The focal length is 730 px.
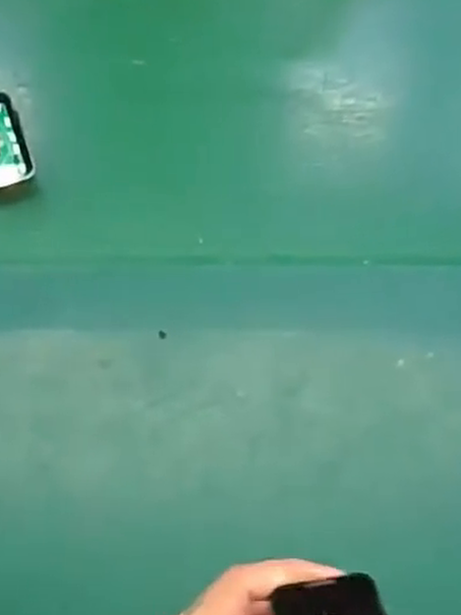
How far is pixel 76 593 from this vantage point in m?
0.40

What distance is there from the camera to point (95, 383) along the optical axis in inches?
17.34

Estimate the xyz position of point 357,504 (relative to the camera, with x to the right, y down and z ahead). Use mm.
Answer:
(72, 113, 421)

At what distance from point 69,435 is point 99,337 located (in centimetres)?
6.8

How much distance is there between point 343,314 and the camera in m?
0.48

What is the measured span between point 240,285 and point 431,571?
0.21m

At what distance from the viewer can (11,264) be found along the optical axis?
1.683 ft

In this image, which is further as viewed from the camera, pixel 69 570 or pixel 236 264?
pixel 236 264

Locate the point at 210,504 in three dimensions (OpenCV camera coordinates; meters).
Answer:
(-0.011, 0.113, 0.418)

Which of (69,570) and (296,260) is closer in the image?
(69,570)

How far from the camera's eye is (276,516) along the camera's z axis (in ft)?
1.37

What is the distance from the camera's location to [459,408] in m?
0.45

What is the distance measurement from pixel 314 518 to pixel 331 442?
45 mm

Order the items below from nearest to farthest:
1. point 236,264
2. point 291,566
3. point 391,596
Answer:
point 291,566 → point 391,596 → point 236,264

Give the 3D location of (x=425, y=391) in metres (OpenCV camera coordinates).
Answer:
(0.120, 0.052, 0.458)

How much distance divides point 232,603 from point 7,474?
18.2cm

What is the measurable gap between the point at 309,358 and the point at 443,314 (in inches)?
3.86

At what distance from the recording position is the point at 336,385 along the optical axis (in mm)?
454

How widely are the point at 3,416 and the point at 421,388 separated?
25.4cm

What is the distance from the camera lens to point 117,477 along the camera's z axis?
1.374ft

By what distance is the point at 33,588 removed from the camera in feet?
1.31

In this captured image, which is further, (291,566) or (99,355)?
(99,355)

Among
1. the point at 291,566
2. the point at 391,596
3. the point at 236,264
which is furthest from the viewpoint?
the point at 236,264
